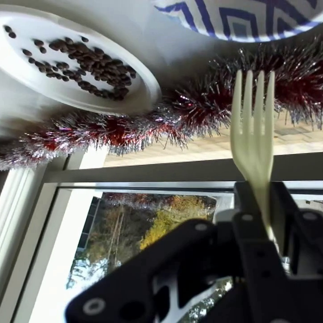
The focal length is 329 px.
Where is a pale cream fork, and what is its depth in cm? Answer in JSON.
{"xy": [253, 134], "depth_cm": 17.3}
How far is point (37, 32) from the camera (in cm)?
36.5
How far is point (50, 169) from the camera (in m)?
1.158
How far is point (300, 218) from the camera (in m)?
0.125
